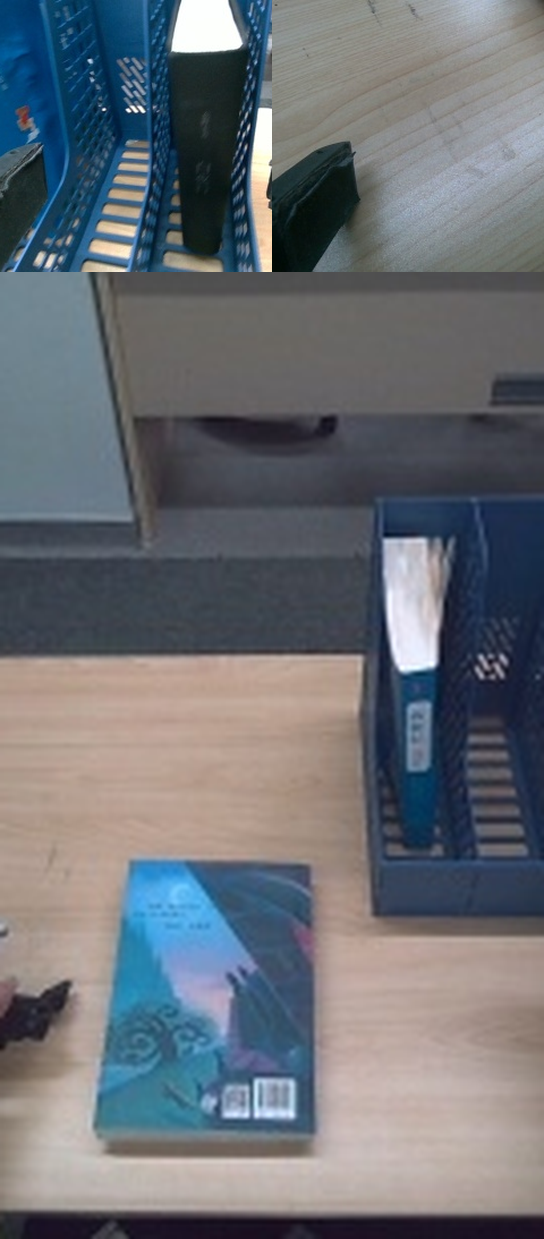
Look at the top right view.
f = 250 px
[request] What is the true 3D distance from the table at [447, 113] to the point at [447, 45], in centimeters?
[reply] 4.3 cm.
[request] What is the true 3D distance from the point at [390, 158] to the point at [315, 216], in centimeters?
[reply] 4.3 cm.
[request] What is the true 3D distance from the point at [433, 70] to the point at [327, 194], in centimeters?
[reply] 7.9 cm.
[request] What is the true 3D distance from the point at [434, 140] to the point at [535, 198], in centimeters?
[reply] 4.8 cm.
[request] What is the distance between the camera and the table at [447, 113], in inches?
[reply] 4.4 in.
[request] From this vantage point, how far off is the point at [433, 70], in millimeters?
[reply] 125 mm.
